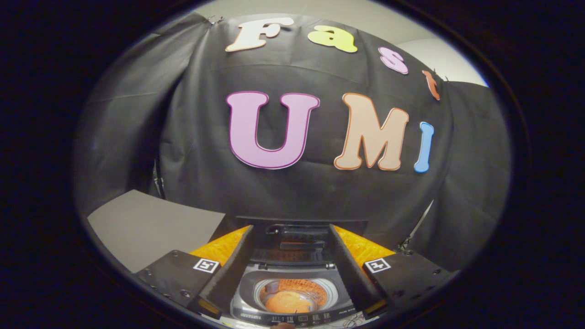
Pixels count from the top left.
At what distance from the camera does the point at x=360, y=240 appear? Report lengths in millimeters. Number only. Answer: 107
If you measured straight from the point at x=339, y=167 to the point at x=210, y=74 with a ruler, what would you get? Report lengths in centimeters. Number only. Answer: 61.0
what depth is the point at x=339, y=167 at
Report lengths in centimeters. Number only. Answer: 50.3
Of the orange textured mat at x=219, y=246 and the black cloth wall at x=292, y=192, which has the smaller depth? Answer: orange textured mat
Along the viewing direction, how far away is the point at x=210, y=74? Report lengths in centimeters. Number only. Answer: 35.1
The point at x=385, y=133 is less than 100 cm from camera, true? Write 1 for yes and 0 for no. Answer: 1
